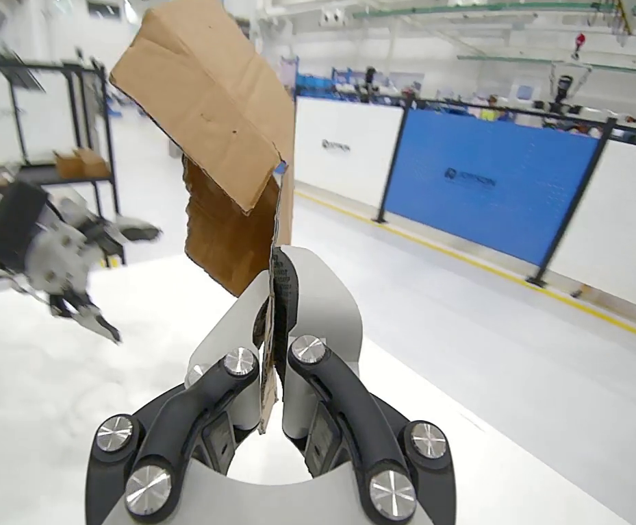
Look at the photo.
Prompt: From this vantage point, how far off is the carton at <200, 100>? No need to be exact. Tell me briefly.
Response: Approximately 0.1 m.

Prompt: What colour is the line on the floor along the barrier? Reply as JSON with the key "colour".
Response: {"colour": "yellow"}

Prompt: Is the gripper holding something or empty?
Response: The gripper is closed on an item, holding it between its two fingers.

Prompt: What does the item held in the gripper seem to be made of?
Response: Brown corrugated cardboard

